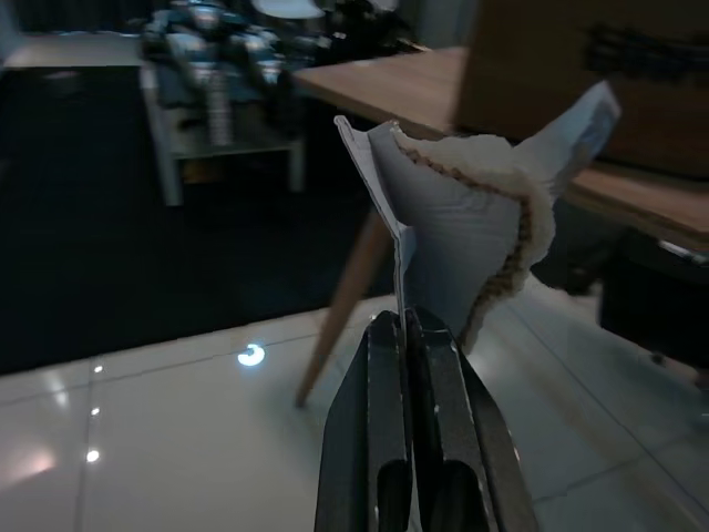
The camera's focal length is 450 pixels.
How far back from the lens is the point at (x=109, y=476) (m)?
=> I'd say 0.801 m.
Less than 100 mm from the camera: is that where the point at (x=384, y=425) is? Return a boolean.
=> True
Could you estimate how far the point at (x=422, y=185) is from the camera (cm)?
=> It's roughly 12.1 cm from the lens.
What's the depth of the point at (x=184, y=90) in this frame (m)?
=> I'd say 1.232 m.
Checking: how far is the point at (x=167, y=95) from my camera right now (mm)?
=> Somewhere near 1209 mm.
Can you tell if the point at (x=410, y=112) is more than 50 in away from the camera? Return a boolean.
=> False
